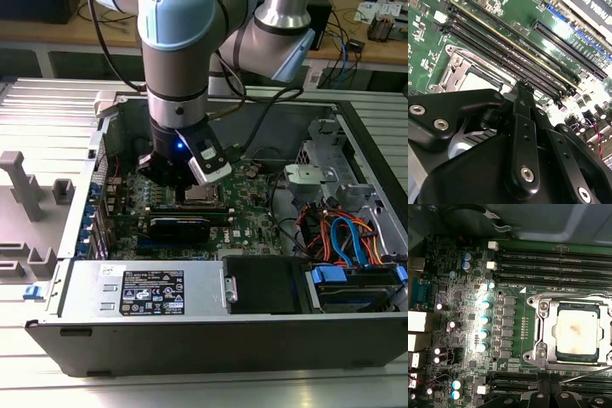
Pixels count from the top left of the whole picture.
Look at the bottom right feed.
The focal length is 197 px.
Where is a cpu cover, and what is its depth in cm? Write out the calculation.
Pixel: (545, 328)
Opposite edges: (574, 371), (577, 294)
Apparent span = sqrt((577 - 574)^2 + (371 - 294)^2) = 77 px
True span ≈ 7.6 cm
Depth = focal length * true span / apparent span = 197 * 7.6 / 77 = 19.4 cm
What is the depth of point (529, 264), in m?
0.199
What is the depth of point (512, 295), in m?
0.199
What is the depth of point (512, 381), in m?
0.188
